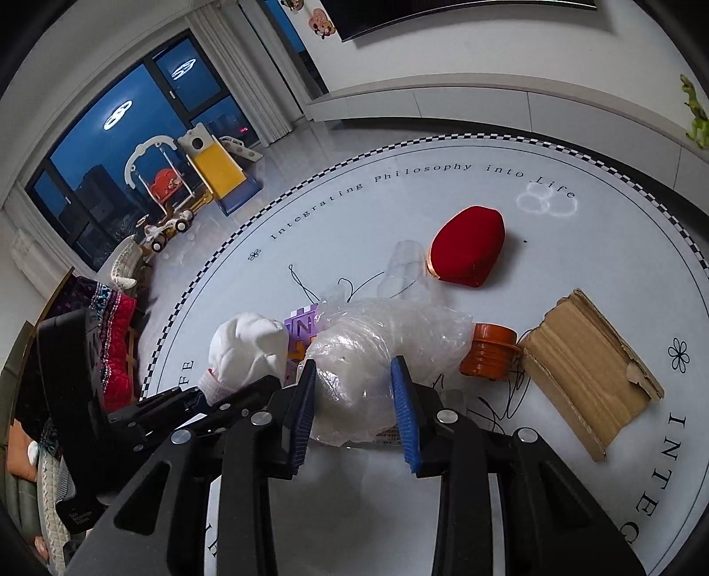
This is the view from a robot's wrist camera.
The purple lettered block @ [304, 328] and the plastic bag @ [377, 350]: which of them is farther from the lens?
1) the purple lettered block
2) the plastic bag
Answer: 1
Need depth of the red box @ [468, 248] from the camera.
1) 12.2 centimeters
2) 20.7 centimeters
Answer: 2
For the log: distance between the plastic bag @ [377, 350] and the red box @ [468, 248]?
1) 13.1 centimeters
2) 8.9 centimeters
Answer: 1
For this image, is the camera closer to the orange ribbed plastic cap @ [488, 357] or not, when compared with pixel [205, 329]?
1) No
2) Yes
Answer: 2
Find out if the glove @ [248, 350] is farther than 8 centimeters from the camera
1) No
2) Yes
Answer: 2
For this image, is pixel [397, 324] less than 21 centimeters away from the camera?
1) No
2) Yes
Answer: 2
